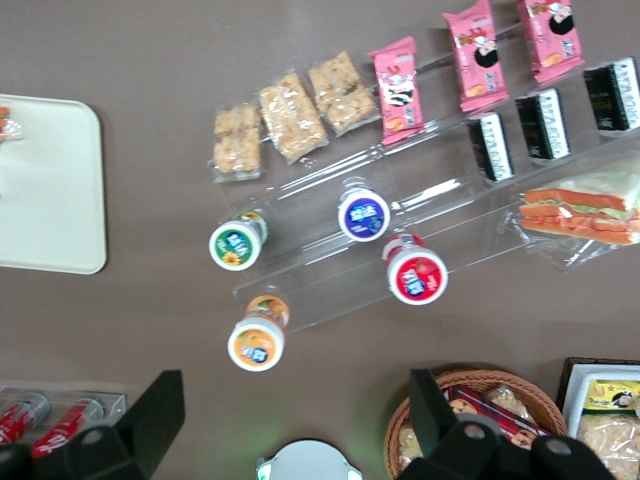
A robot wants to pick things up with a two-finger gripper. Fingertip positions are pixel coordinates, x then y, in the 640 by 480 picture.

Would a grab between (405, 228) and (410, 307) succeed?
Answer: Yes

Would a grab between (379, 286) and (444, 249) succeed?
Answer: Yes

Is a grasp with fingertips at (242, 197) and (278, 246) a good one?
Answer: No

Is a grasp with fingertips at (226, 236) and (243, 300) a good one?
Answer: No

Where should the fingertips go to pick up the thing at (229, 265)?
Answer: [[217, 217], [263, 262]]

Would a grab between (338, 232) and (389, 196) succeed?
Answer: Yes

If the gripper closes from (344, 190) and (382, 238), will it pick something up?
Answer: No

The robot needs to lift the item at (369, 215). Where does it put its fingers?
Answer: [[332, 224], [393, 201]]

